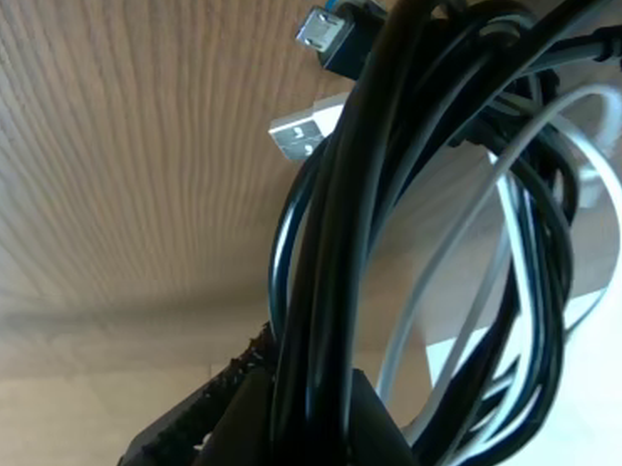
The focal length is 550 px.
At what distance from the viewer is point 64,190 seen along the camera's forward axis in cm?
20.8

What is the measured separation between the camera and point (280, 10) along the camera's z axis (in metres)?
0.125

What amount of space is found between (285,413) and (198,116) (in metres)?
0.113

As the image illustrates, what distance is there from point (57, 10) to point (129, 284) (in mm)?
266

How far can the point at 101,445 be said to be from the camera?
3.032 ft

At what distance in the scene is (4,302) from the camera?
1.237 feet

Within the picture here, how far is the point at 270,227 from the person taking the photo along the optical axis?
10.93 inches

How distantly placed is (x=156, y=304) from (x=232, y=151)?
0.278 metres

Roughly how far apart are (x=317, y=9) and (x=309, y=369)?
8.1 centimetres

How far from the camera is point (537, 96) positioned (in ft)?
0.390

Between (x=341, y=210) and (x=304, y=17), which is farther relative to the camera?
(x=304, y=17)

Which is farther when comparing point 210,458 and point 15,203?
point 15,203

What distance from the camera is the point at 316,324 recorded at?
0.247 ft

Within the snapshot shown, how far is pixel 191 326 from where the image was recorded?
562 millimetres

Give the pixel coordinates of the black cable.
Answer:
[346,240]

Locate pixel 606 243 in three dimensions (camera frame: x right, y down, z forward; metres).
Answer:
(0.216, 0.008, 0.399)

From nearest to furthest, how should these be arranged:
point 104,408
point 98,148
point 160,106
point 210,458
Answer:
point 210,458, point 160,106, point 98,148, point 104,408

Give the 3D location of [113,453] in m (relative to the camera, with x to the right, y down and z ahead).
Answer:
(-0.331, 0.368, 0.923)
